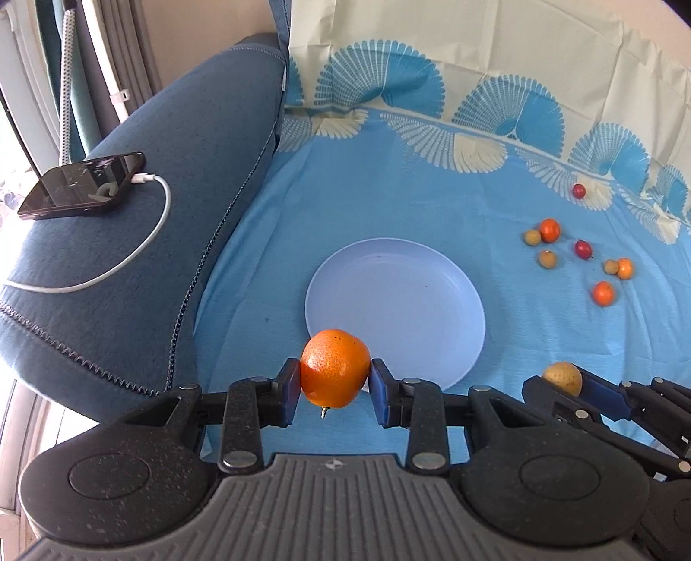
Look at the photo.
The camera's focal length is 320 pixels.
The phone remains still. In the picture, must the dark blue cushion near <97, 349> travel down or up to get to it? -> Up.
The dark blue cushion near <97, 349> is the destination. Which way should the orange near <334, 363> be pushed: left or right? -> Left.
Does the orange near <334, 363> have to move farther from or closer to the camera to get to the phone? -> Farther.
Is the width of the orange near <334, 363> over 1.6 cm? -> Yes.
